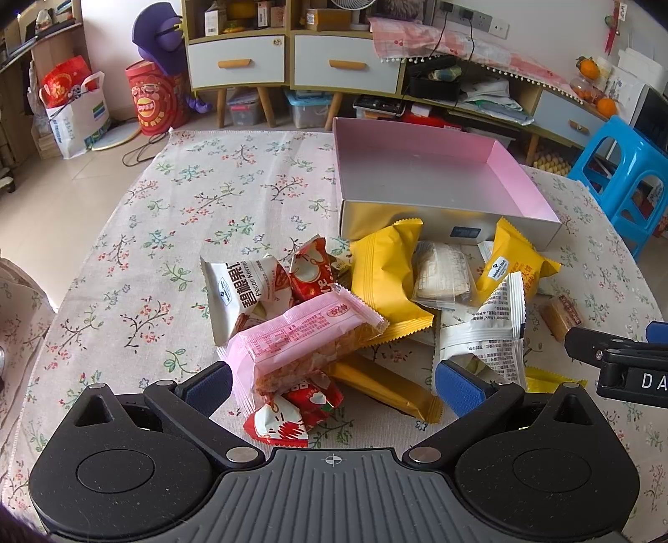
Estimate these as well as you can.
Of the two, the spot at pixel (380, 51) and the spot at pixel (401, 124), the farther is the spot at pixel (380, 51).
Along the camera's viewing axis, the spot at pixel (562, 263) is 30.4 centimetres out.
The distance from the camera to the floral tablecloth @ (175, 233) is 29.6 centimetres.
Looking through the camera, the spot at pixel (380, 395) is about 19.3 centimetres away.
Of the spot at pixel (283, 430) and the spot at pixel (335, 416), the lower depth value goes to the spot at pixel (283, 430).
